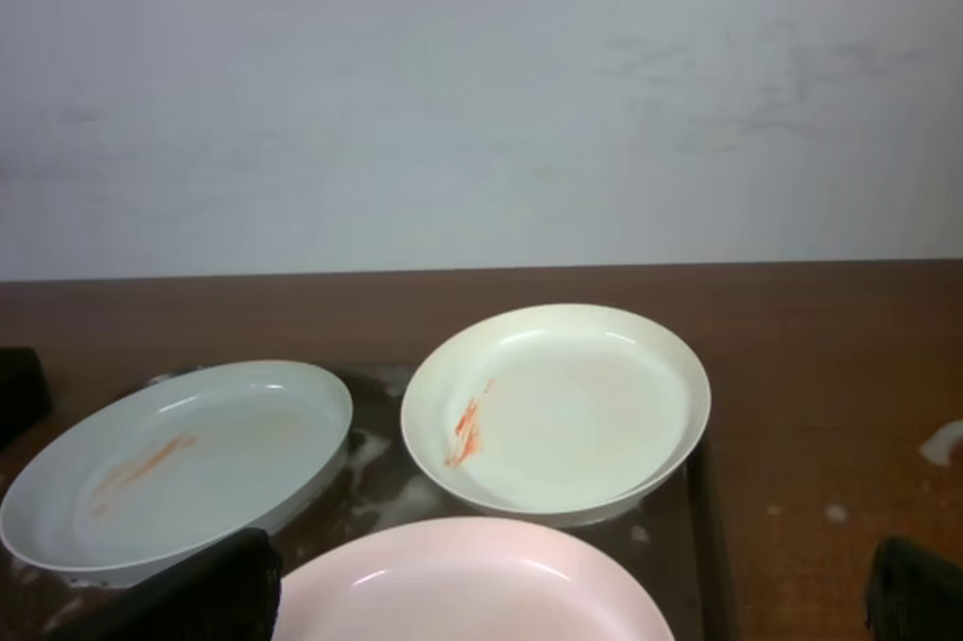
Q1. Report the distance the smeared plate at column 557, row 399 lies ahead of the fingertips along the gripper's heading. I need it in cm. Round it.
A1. Something like 27 centimetres.

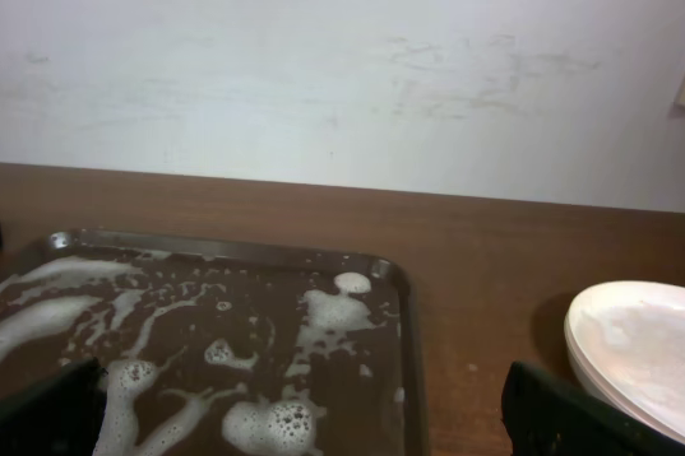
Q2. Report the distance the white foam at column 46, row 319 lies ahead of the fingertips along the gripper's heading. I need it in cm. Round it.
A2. Something like 22 centimetres.

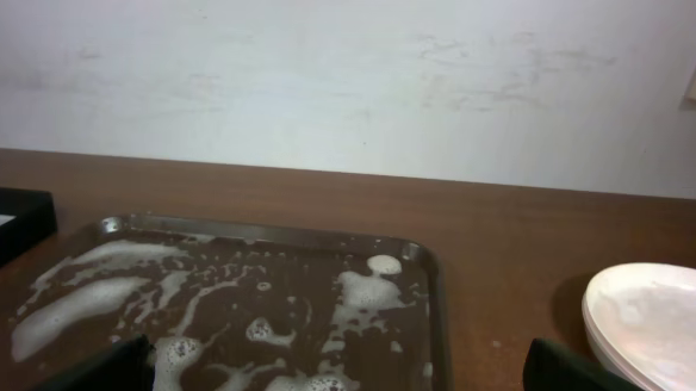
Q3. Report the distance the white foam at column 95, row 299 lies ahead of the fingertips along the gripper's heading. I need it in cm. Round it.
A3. Something like 22 centimetres.

